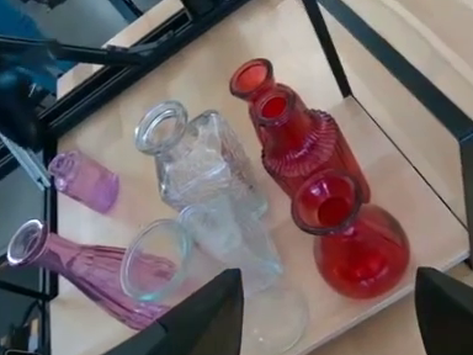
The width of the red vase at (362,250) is 2.4 inches.
